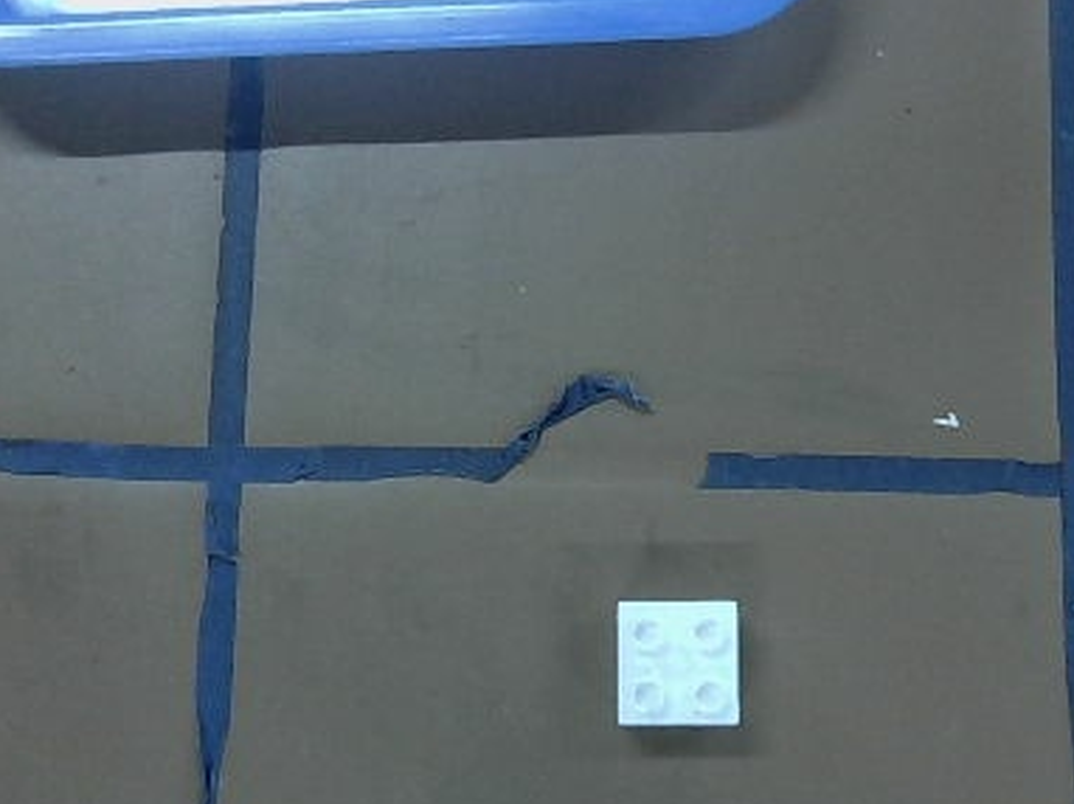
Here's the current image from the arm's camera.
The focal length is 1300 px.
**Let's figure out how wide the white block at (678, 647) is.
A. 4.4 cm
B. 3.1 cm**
B

